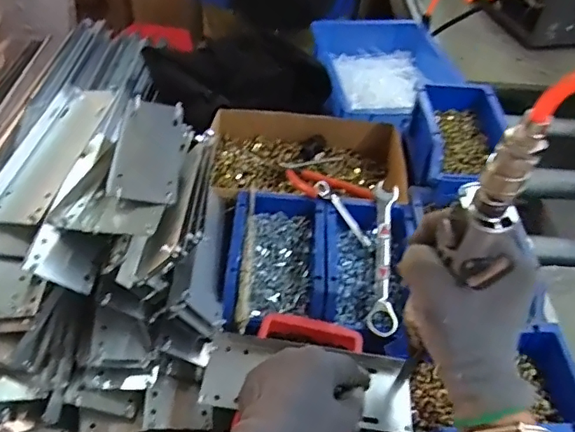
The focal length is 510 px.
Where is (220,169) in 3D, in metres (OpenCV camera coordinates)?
(-0.092, -0.065, 0.701)

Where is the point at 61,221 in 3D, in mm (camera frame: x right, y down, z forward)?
(-210, 6, 469)

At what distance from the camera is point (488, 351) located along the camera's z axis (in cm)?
31.6

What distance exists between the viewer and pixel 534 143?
0.840ft

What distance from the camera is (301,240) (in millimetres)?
593

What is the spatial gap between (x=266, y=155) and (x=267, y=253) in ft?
0.65

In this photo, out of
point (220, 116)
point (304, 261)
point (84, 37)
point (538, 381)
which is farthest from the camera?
point (84, 37)

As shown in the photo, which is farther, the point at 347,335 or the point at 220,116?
the point at 220,116

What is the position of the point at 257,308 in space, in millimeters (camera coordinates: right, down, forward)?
(-32, 97, 533)

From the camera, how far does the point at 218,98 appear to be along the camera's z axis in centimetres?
72.0

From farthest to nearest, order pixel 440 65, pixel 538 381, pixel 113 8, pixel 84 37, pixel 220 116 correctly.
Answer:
1. pixel 113 8
2. pixel 440 65
3. pixel 84 37
4. pixel 220 116
5. pixel 538 381

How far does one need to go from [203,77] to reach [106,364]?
472 mm

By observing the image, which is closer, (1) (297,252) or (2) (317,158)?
(1) (297,252)

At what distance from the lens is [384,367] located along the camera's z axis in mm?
466

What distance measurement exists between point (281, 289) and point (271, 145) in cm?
26.2

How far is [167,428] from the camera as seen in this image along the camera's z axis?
0.46 meters

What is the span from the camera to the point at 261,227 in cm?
59.4

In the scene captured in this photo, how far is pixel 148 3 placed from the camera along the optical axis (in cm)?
178.3

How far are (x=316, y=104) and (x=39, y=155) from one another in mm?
454

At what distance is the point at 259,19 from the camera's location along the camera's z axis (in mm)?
1123

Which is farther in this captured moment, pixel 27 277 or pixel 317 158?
pixel 317 158

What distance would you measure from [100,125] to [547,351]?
0.50m

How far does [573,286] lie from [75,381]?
58.6cm
